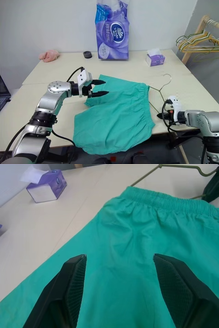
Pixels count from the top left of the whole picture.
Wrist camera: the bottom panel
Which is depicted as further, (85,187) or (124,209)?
(85,187)

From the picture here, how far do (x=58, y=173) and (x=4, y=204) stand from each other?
0.268 m

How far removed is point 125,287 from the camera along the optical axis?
0.186 meters

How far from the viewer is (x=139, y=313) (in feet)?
0.521

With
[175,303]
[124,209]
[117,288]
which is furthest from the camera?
[124,209]

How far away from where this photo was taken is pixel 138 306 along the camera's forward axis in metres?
0.164

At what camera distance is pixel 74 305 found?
0.070 metres

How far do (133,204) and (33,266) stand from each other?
0.243 metres

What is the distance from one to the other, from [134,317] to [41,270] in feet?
0.622

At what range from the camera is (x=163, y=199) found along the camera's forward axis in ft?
0.819

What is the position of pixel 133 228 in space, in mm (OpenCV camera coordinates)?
(41, -32, 246)

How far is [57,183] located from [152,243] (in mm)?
440

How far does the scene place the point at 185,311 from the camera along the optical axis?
0.207ft

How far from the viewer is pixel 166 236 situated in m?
0.220

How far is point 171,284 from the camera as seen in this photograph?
76mm

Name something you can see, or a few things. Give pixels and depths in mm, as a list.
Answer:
- shorts (136,232): 239 mm

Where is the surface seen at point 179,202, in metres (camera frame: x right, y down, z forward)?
(0.124, -0.080, 0.241)

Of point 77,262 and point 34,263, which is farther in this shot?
point 34,263
